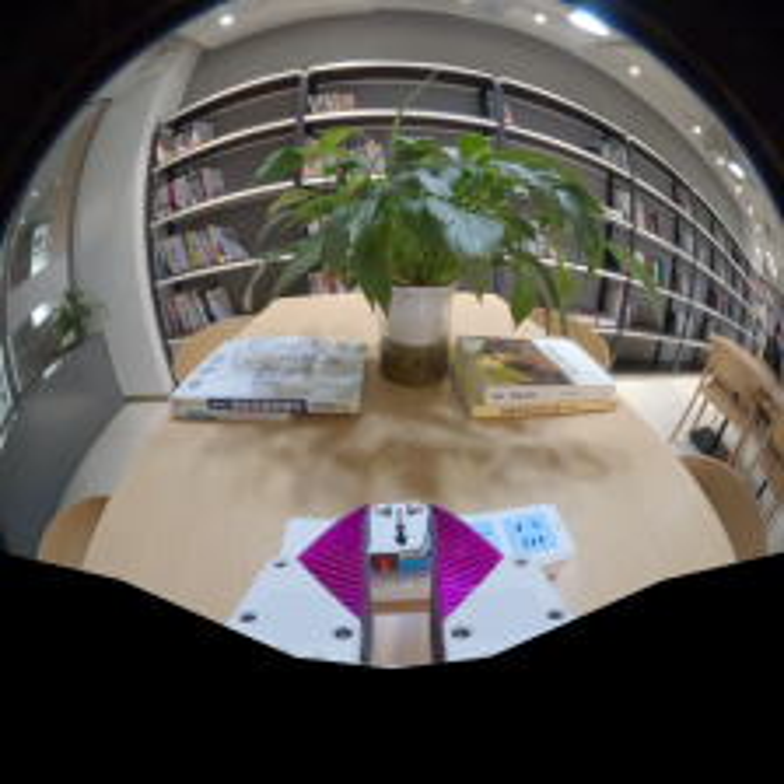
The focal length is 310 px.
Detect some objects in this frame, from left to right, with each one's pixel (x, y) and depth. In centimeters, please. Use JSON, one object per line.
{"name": "book", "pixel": [183, 197], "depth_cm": 123.9}
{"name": "wooden chair", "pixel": [201, 344], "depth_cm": 62.3}
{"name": "book", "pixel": [211, 180], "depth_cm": 125.6}
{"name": "book", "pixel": [218, 299], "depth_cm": 169.4}
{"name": "book", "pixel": [278, 372], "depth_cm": 37.9}
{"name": "book", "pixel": [470, 404], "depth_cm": 34.8}
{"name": "book", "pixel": [498, 369], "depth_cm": 36.5}
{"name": "wooden chair", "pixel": [589, 341], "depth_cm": 67.6}

